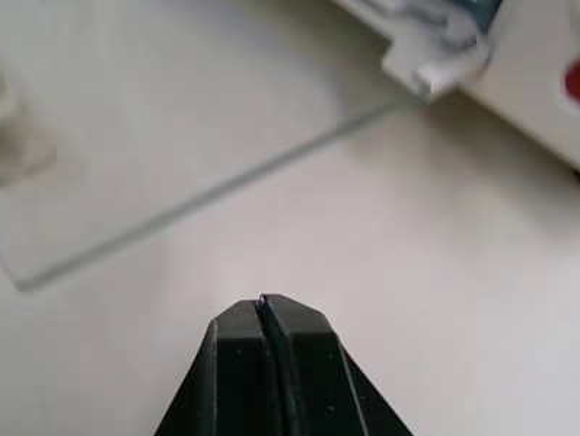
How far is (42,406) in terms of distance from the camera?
0.416 ft

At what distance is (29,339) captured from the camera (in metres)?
0.140

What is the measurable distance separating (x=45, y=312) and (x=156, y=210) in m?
0.045

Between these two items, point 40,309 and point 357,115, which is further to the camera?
point 357,115

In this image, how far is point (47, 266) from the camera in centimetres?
15.4

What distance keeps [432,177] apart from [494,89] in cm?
3.2

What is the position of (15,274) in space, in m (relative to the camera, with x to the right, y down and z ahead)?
(-0.076, 0.015, 0.151)

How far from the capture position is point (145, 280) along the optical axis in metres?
0.154

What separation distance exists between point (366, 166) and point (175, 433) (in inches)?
5.65

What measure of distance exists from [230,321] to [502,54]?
136mm

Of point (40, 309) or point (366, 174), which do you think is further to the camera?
point (366, 174)

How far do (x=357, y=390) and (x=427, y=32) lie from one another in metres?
0.145

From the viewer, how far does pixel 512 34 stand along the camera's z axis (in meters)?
0.174

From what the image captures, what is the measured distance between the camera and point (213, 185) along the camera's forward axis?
0.592 ft

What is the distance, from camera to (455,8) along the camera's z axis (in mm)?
189

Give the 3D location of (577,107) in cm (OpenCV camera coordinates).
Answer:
(7.8, -3.0, 16.7)

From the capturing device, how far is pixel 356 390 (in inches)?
2.71

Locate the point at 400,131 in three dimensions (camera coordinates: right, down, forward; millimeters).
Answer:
(38, -29, 207)

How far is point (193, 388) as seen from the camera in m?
0.067
